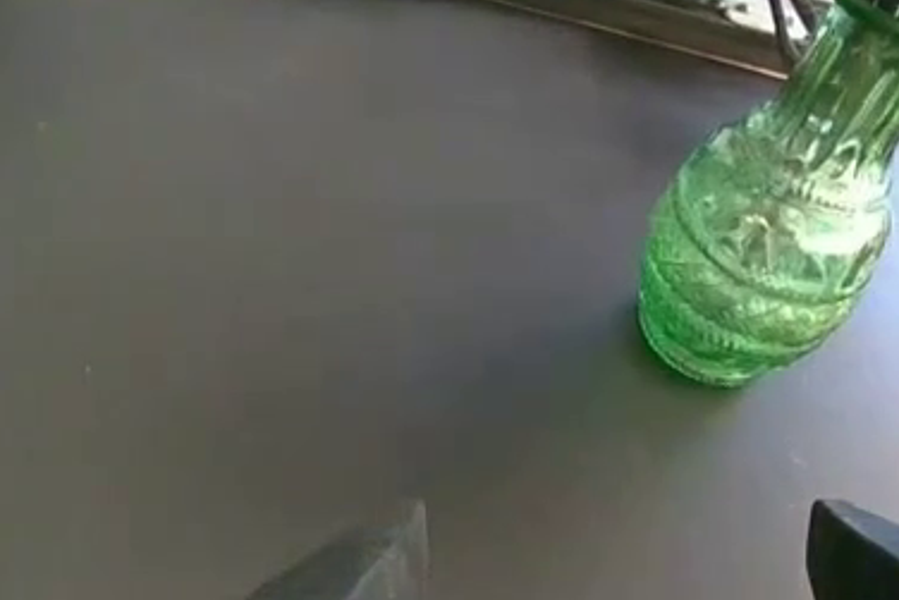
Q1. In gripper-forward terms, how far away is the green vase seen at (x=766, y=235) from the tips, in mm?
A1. Still 133 mm.

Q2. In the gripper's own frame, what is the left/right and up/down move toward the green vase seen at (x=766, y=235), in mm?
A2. Shift 48 mm right and 21 mm up.

